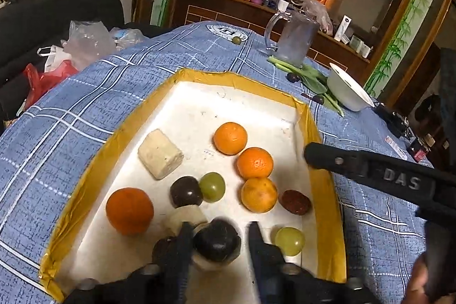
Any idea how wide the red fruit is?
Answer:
21mm
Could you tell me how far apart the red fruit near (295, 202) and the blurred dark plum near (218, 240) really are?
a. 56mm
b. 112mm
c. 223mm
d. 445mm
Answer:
b. 112mm
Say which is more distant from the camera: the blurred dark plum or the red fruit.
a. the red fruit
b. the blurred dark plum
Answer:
a. the red fruit
